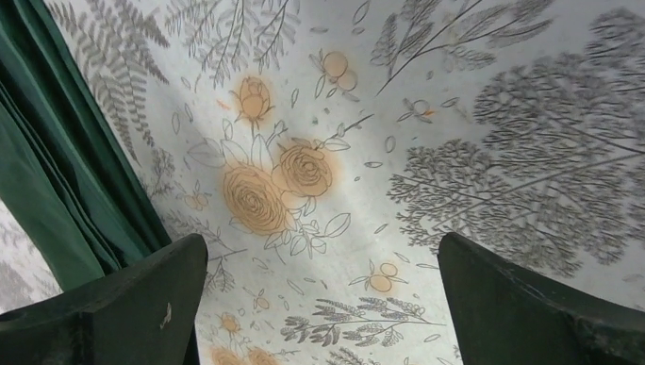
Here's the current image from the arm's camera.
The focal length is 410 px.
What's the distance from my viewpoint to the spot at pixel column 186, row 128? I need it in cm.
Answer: 21.4 cm.
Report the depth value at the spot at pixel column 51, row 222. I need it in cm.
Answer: 31.8 cm.
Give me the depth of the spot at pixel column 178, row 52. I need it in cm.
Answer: 19.2 cm.
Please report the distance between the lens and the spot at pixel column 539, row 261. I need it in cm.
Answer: 15.8 cm.
